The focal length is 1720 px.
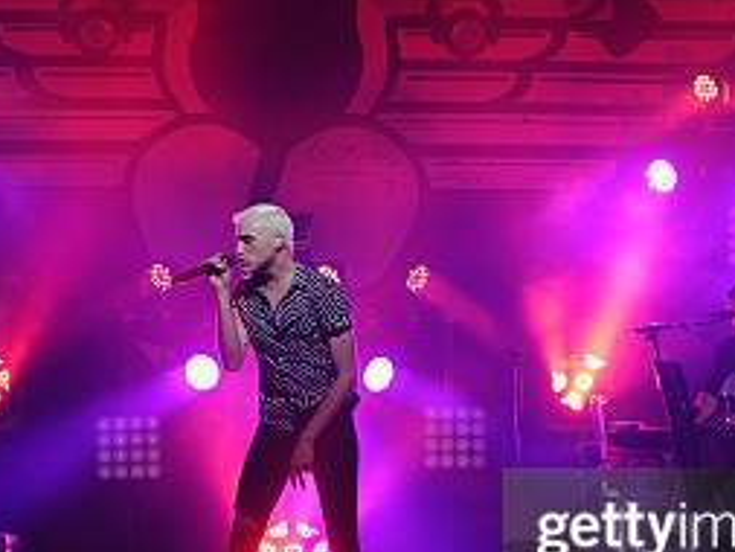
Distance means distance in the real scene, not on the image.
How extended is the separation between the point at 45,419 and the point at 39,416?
58 mm

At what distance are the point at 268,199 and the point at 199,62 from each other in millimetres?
1421

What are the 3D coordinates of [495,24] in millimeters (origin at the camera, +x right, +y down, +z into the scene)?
(997, -1960, 13530)

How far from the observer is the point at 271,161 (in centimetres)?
1484

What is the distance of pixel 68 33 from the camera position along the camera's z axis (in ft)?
44.1

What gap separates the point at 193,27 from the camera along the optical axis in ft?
48.1

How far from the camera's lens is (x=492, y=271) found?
15.2 metres

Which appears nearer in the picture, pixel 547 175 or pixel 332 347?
pixel 332 347

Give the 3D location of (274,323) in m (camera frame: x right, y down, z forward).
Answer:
(-0.42, 0.22, 7.71)

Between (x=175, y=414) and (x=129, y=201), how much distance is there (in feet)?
7.56

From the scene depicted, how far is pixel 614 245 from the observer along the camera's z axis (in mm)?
15251

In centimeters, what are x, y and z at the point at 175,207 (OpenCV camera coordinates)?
(-167, -59, 1499)

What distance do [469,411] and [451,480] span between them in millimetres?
861

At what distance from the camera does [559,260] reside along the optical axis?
49.9 feet

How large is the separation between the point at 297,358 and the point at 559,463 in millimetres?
6477

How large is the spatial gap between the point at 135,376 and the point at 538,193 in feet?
13.6

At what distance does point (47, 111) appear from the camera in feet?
50.1

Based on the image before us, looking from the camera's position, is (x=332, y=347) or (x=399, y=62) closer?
(x=332, y=347)

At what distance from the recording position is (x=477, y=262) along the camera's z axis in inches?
598

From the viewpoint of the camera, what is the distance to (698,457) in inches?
446
